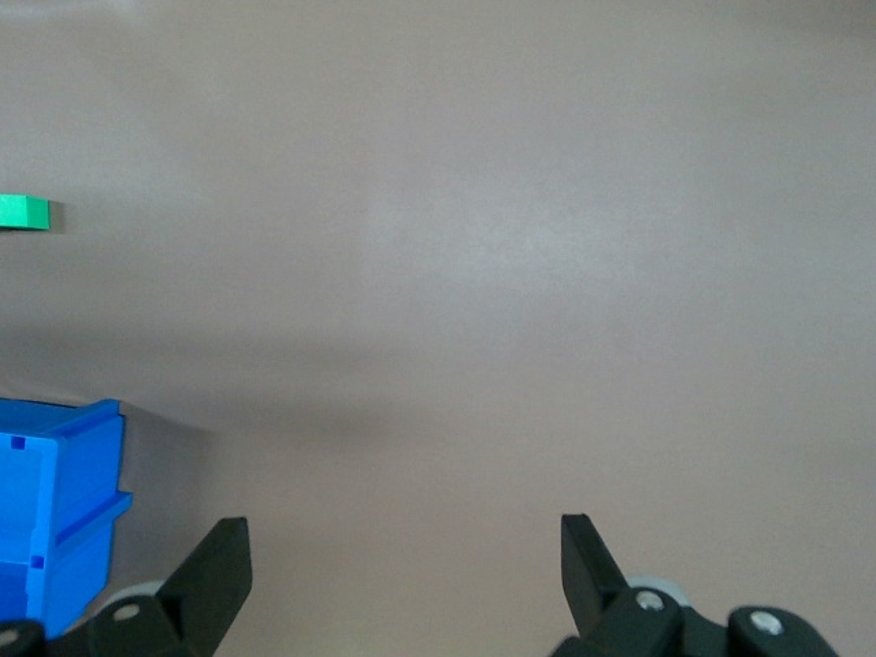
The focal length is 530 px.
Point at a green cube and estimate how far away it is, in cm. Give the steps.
Pixel: (25, 211)
Opposite edges: (25, 195), (25, 230)
Size in the image = 230 − 195 = 35 px
Real size ≈ 4.0 cm
Distance from the camera = focal length × real size / size in the image = 530 × 4.0 / 35 = 60.6 cm
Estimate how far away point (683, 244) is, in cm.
64.4
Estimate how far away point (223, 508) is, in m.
0.663
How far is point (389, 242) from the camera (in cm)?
63.9
